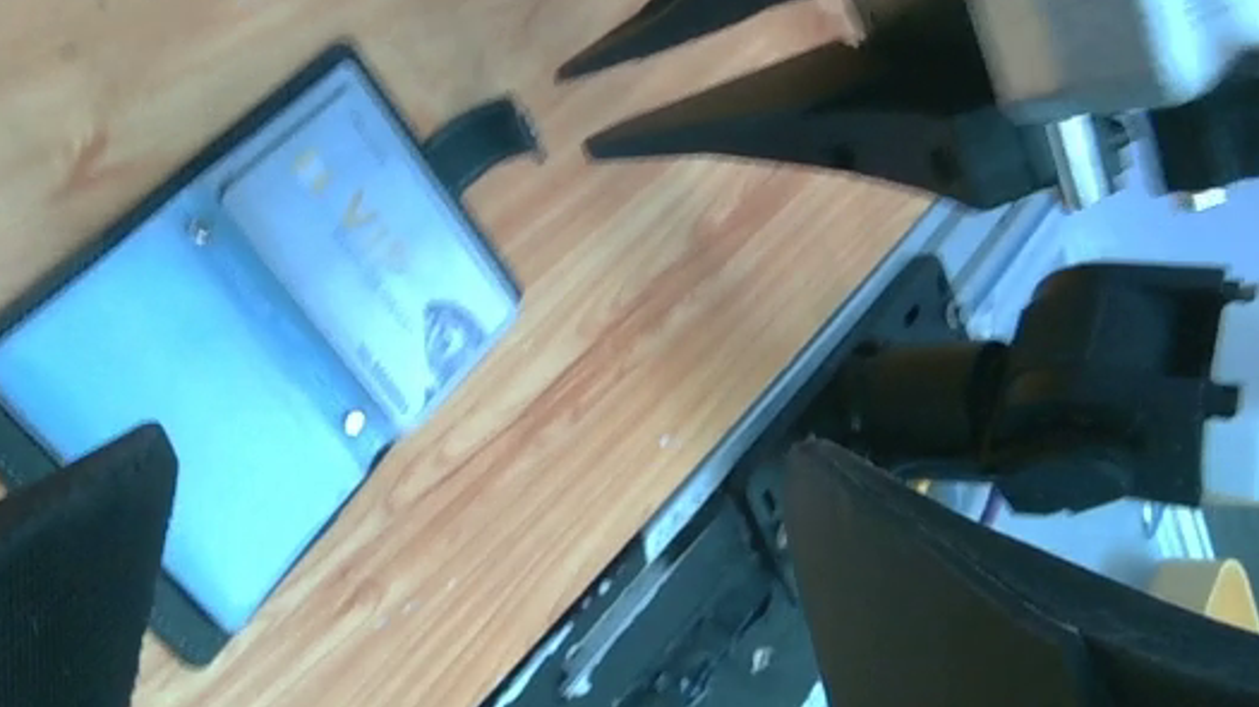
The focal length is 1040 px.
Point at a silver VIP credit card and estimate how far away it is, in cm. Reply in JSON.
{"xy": [351, 224], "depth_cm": 29.7}
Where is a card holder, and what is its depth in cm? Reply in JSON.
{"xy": [279, 310], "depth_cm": 28.7}
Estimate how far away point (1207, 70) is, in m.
0.13
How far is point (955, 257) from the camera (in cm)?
55.5
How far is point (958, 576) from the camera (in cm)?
9.5
